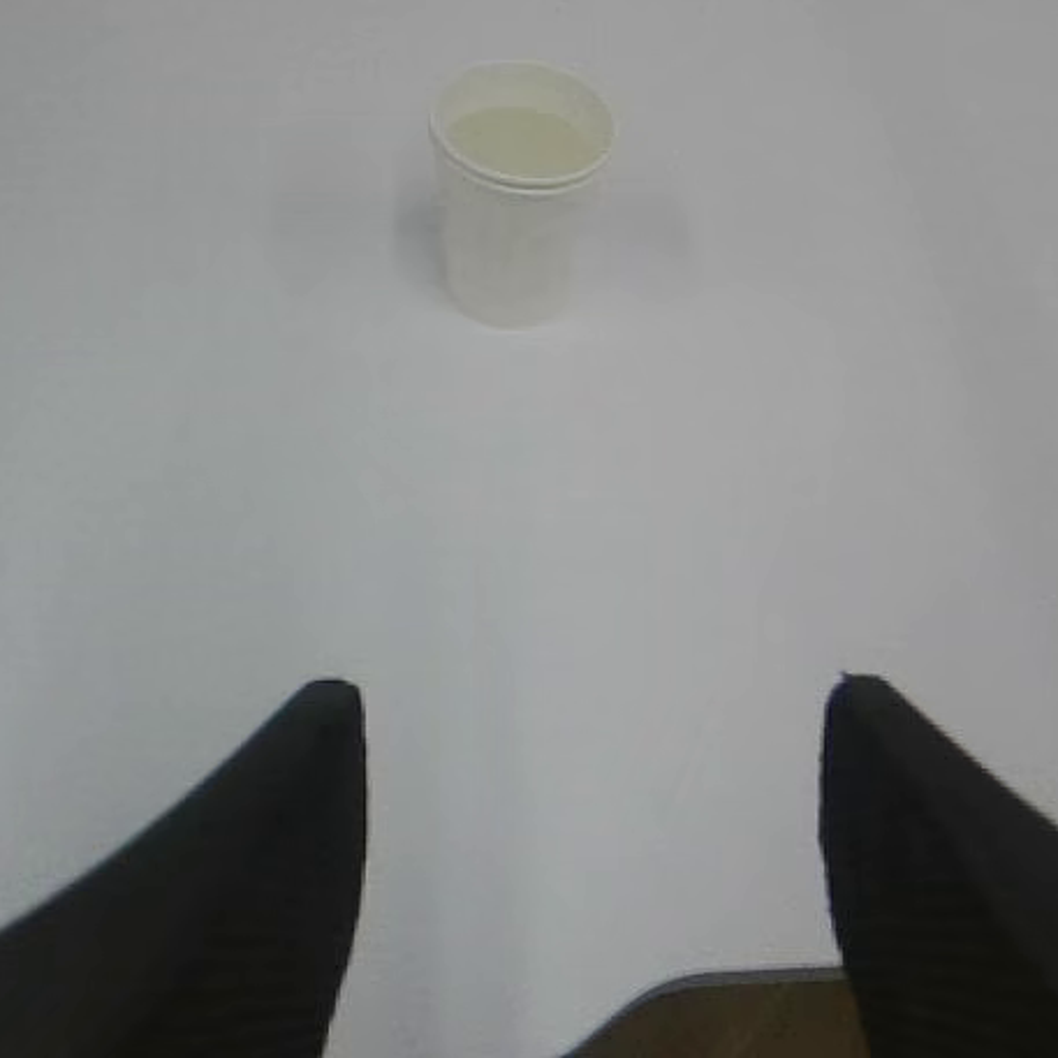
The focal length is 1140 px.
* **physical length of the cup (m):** 0.10
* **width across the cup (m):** 0.06
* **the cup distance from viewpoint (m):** 0.46
